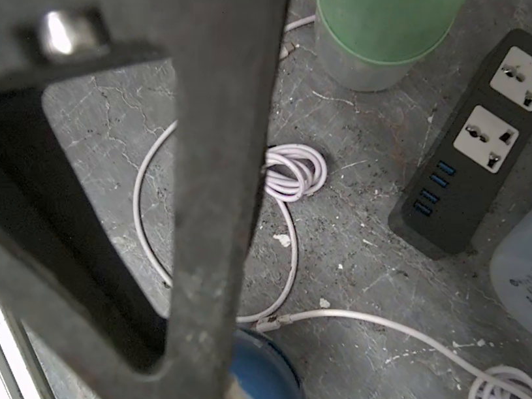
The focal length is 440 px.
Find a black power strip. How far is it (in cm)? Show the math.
Position in the image: (453, 188)
Edges: (445, 125), (514, 165)
Size in the image = sqrt((514 - 445)**2 + (165 - 125)**2) = 80 px
Physical size ~ 5.2 cm
Distance = focal length * physical size / size in the image = 440 * 5.2 / 80 = 28.6 cm
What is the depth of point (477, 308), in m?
0.31
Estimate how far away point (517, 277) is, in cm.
25.6
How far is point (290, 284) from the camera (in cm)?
31.3
